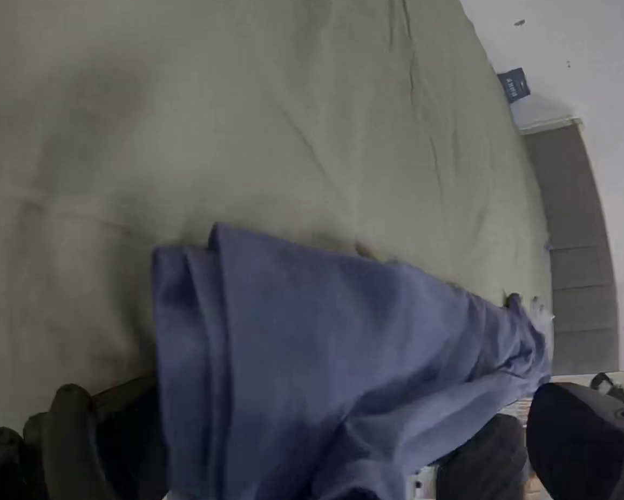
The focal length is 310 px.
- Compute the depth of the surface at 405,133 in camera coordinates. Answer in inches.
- In this image, the depth of the surface at 405,133 is roughly 9.2 in.
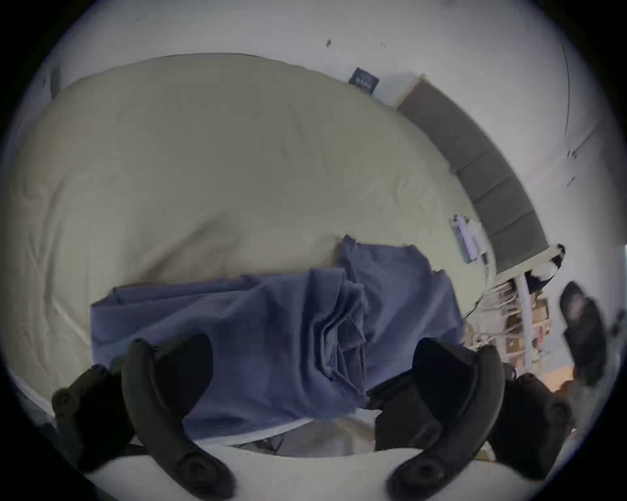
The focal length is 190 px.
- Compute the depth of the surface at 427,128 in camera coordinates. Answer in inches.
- In this image, the depth of the surface at 427,128 is roughly 28.5 in.
